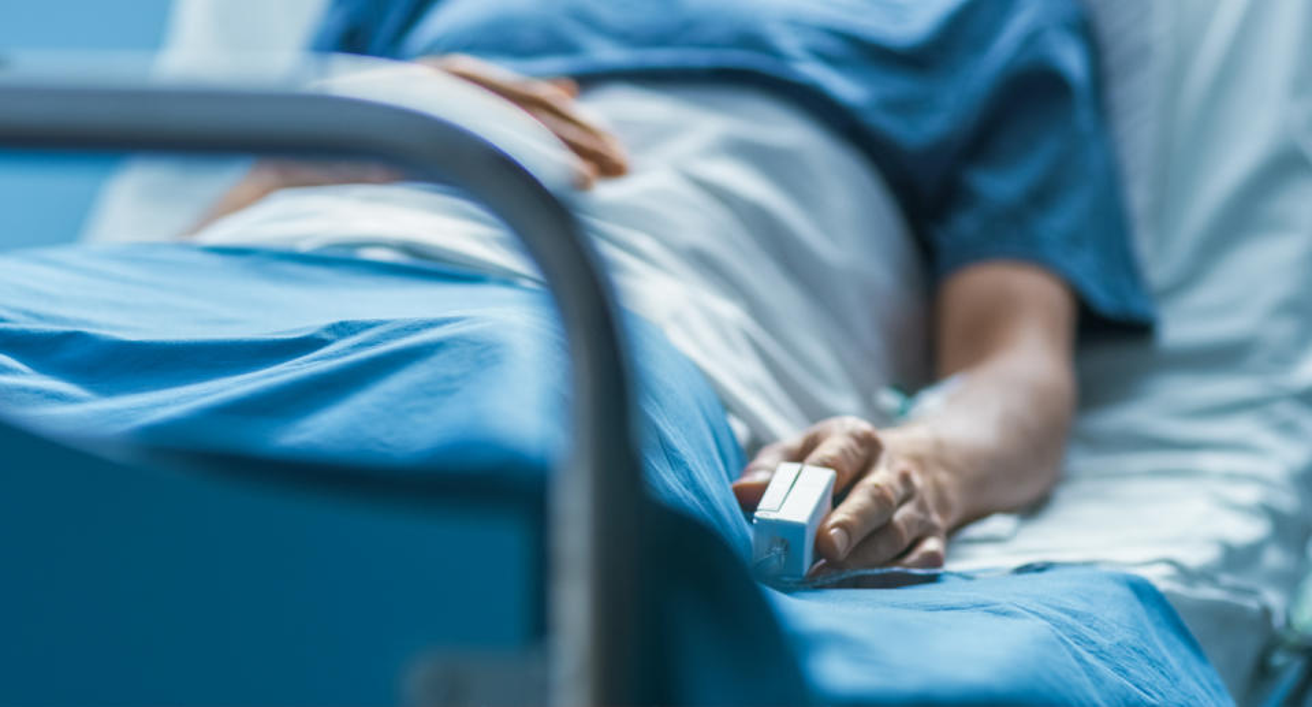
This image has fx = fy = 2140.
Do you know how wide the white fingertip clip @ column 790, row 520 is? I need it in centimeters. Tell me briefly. Width-wise, the white fingertip clip @ column 790, row 520 comes in at 2.8cm.
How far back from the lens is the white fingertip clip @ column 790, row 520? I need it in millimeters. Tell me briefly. The estimated depth of the white fingertip clip @ column 790, row 520 from the camera is 928mm.
